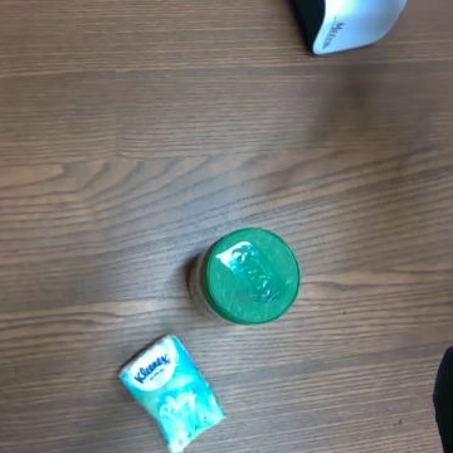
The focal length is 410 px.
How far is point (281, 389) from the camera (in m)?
0.35
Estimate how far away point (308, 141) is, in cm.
39.6
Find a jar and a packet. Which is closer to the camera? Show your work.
Jar: at (244, 272), depth ~ 27.1 cm
Packet: at (164, 381), depth ~ 30.1 cm
Depths: 27.1 < 30.1
Answer: jar
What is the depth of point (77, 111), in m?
0.37
